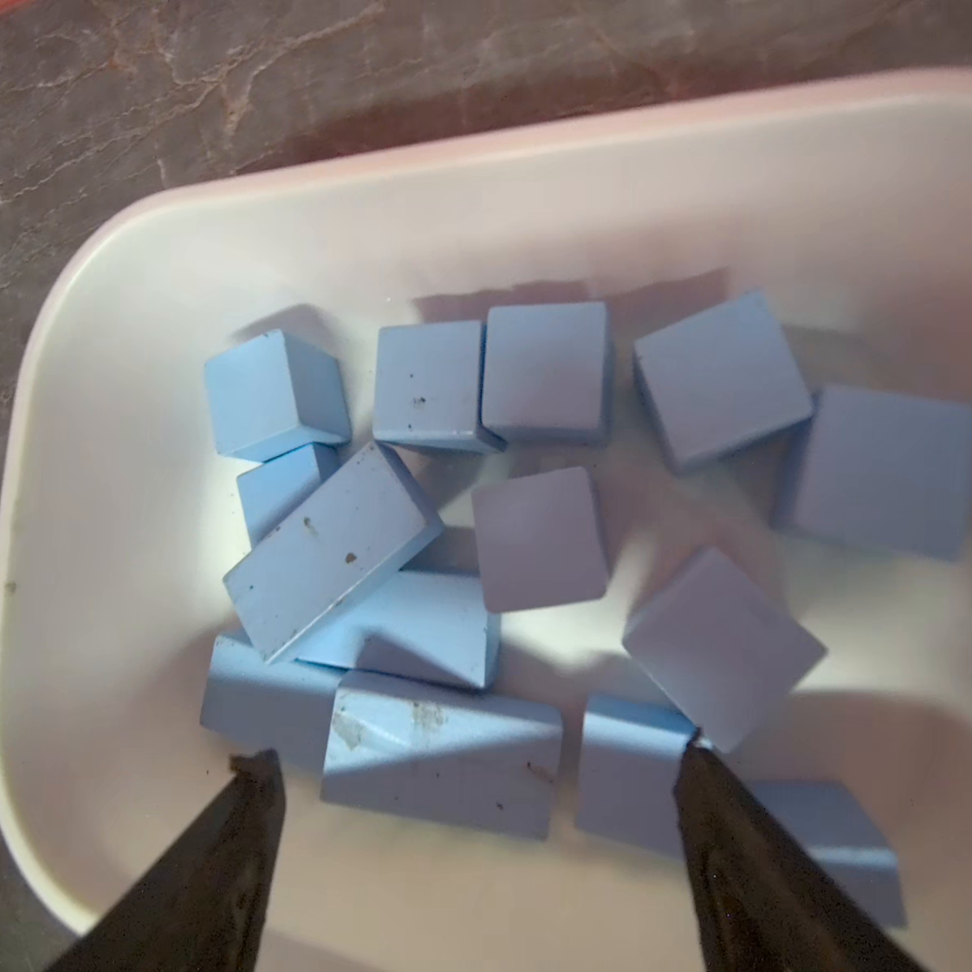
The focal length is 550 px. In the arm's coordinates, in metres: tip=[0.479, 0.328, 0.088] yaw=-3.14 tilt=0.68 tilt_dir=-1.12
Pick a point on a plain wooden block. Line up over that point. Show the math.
Plain wooden block: at (712, 637)
Where the gripper would land: (542, 712)
Error right in the image ~ 0.042 m
Error up in the image ~ 0.022 m
Image right, in the arm's axes = (cos(yaw), sin(yaw)) = (cos(-3.14), sin(-3.14)) = (-1.000, -0.002)
Image up, in the arm's axes = (-sin(yaw), cos(yaw)) = (0.002, -1.000)
Move = error right * image right + error up * image up = 0.042 * (-1.000, -0.002) + 0.022 * (0.002, -1.000) = (-0.042, -0.022) m
Target = tip + move = (0.479, 0.328) + (-0.042, -0.022) = (0.437, 0.306) m
Length of the move = sqrt((-0.042)**2 + (-0.022)**2) = 0.047 m
Lined up before moving (within 0.02 m)? 0.047 >= 0.02, so no
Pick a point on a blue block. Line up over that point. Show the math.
Blue block: at (436, 755)
Where the gripper would land: (542, 712)
Error right in the image ~ -0.026 m
Error up in the image ~ -0.010 m
Image right, in the arm's axes = (cos(yaw), sin(yaw)) = (cos(-3.14), sin(-3.14)) = (-1.000, -0.002)
Image up, in the arm's axes = (-sin(yaw), cos(yaw)) = (0.002, -1.000)
Move = error right * image right + error up * image up = -0.026 * (-1.000, -0.002) + (-0.010) * (0.002, -1.000) = (0.026, 0.010) m
Target = tip + move = (0.479, 0.328) + (0.026, 0.010) = (0.505, 0.338) m
Length of the move = sqrt(0.026**2 + 0.010**2) = 0.028 m
Lined up before moving (within 0.02 m)? 0.028 >= 0.02, so no
